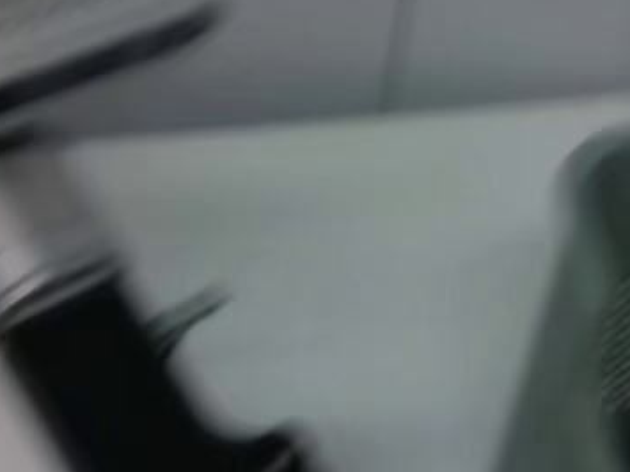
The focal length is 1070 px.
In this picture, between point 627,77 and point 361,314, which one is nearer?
point 361,314

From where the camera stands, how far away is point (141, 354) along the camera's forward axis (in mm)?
332

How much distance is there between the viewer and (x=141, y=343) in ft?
1.091

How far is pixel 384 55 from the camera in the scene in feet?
2.280

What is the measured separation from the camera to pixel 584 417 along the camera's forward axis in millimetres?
337

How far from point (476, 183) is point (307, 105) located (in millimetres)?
124

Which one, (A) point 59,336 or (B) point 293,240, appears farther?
(B) point 293,240

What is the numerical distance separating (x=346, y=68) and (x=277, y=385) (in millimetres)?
241

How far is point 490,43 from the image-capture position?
2.311 ft

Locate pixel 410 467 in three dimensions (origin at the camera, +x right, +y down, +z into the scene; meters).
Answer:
(0.047, 0.113, 0.518)

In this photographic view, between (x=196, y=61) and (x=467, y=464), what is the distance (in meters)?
0.305

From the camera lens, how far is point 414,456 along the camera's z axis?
522 mm

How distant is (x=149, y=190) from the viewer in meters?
0.648

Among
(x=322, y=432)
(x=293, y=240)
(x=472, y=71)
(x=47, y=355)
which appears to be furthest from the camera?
(x=472, y=71)

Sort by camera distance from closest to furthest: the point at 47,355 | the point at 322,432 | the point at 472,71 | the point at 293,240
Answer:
the point at 47,355 → the point at 322,432 → the point at 293,240 → the point at 472,71

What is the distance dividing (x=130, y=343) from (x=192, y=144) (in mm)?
362

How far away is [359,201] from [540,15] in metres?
0.175

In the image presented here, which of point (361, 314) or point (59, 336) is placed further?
point (361, 314)

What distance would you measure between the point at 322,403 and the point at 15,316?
0.248 metres

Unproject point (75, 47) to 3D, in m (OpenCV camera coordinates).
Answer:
(-0.061, -0.048, 0.285)

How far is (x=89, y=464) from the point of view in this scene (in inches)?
12.81

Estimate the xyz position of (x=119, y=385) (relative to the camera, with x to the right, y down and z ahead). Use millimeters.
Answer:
(-59, 46, 329)

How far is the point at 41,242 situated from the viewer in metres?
0.320
